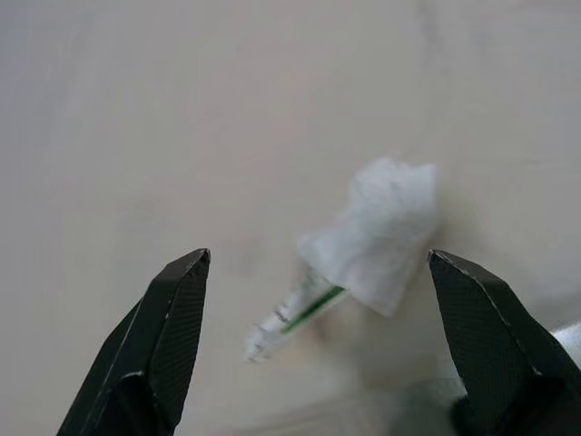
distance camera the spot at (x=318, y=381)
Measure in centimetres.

Around 23.7 cm.

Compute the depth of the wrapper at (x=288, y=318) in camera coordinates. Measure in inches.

9.6 in, roughly.

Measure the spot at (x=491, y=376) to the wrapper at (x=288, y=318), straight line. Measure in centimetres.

I get 17.8 cm.

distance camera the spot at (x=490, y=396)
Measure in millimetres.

Its depth is about 76 mm.

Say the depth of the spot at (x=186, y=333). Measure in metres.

It's roughly 0.084 m from the lens.

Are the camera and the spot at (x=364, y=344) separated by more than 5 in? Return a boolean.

True

